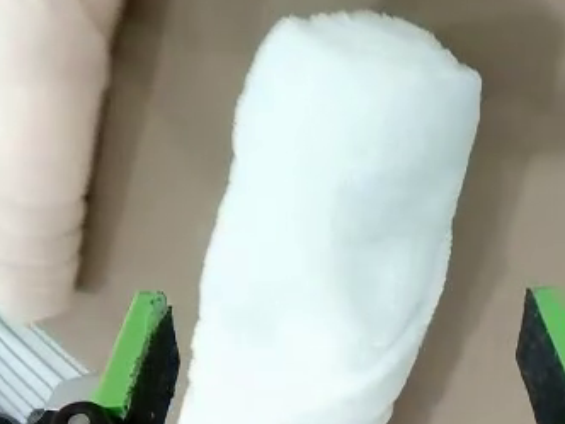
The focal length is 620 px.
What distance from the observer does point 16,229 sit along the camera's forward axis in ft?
1.013

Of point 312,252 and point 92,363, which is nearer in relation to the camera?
point 312,252

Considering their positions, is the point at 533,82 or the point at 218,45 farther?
the point at 218,45

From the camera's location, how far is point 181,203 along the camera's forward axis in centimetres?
31.8

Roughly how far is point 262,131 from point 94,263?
0.210 meters

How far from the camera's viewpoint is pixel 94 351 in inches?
15.02

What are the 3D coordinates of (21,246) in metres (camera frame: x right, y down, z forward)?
(-0.141, 0.020, 0.313)

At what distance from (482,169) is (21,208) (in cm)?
22.8

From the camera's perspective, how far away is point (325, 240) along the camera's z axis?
0.189 m

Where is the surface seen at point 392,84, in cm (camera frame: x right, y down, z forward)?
(3.2, -3.7, 17.6)

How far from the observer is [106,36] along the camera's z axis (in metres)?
0.296

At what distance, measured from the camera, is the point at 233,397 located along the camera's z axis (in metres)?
0.216

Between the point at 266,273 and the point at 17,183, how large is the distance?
167 mm

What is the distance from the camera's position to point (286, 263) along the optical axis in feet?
0.641

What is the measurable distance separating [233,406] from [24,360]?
0.575 meters

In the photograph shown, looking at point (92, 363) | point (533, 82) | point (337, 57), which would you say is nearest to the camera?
point (337, 57)

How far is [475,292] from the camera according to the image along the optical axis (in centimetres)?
24.4

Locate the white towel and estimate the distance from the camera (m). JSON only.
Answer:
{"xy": [332, 259], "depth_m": 0.190}
